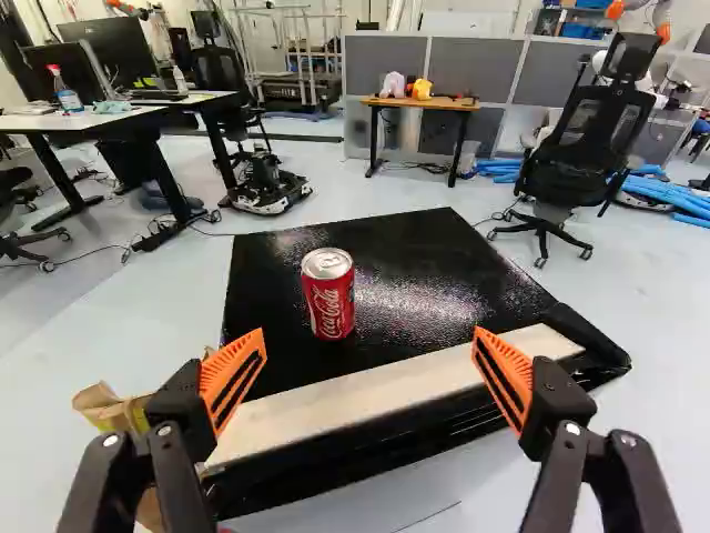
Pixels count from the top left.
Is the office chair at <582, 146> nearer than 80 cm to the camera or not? no
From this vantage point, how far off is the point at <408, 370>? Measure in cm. about 30.1 cm
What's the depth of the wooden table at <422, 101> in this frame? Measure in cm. about 233.9 cm
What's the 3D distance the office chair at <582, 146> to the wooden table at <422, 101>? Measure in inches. about 56.5 in
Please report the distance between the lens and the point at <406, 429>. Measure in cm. about 26.4 cm
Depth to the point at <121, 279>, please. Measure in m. about 1.570 m
